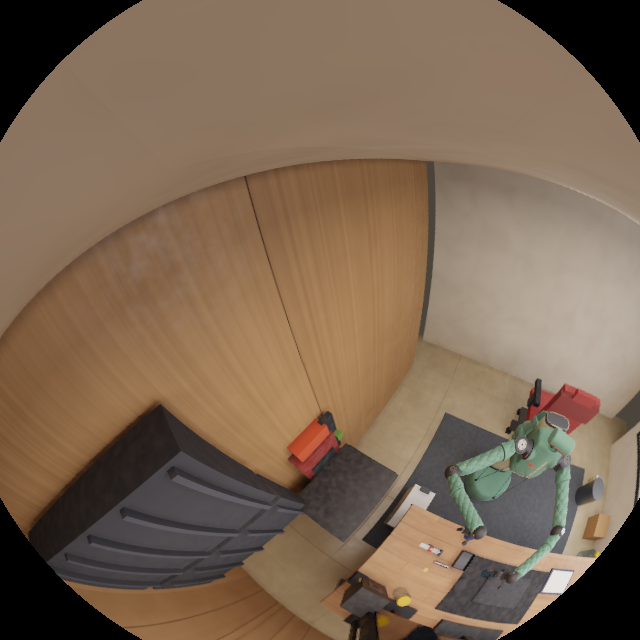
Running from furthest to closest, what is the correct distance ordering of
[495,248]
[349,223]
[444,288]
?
[444,288], [495,248], [349,223]

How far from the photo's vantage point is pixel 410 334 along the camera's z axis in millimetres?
2317

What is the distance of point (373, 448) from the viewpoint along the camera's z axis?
2182 mm

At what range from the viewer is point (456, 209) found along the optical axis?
1.891m

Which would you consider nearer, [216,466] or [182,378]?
[216,466]

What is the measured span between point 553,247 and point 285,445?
2993 mm

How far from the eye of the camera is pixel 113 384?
38.8 cm

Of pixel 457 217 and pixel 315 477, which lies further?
pixel 457 217

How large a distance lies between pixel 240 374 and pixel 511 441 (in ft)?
5.689

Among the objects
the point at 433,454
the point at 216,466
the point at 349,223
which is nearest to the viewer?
the point at 216,466

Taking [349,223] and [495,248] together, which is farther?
[495,248]

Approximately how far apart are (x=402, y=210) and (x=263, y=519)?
2012mm

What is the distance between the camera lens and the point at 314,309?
0.932 m

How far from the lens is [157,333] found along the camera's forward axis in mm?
472

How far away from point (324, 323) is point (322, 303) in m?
0.106

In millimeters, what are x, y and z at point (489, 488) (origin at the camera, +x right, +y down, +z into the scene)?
(1684, 1675, 1258)

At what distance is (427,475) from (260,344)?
2.321 meters

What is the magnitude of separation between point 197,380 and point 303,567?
92.02 inches

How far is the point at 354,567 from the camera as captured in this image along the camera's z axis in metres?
1.123

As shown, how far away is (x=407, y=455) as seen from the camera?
6.619 ft

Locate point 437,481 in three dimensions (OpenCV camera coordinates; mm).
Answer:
(1254, 1724, 1672)

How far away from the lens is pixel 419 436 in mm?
2158

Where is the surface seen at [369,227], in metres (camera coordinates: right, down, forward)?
(0.256, -0.478, 1.053)
